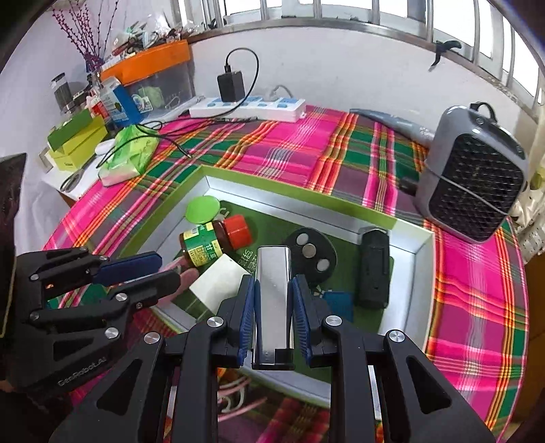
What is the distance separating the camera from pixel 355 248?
17.4cm

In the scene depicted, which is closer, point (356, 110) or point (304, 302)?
point (304, 302)

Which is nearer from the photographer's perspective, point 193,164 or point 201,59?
point 193,164

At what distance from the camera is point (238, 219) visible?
0.168 meters

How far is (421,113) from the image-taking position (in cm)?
36.9

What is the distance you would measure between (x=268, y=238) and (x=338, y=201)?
0.225 feet

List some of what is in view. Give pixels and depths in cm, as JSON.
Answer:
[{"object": "silver bar", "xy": [273, 300], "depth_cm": 11.3}]

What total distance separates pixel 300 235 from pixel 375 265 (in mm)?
63

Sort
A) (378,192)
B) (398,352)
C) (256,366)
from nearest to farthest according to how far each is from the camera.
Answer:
(398,352) < (256,366) < (378,192)

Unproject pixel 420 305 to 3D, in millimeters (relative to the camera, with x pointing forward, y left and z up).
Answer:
(118, -110, -56)

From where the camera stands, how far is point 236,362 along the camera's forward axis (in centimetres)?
6.6

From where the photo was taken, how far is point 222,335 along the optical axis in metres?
0.075

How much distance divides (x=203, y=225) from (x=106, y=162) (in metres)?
0.267

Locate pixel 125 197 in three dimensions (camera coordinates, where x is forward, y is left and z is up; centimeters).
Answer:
(25.5, 21.6, 4.6)

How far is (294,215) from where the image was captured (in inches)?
7.88

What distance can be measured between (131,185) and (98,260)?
0.676 feet

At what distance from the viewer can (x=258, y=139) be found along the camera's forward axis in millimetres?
304

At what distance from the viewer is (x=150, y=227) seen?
0.571 feet
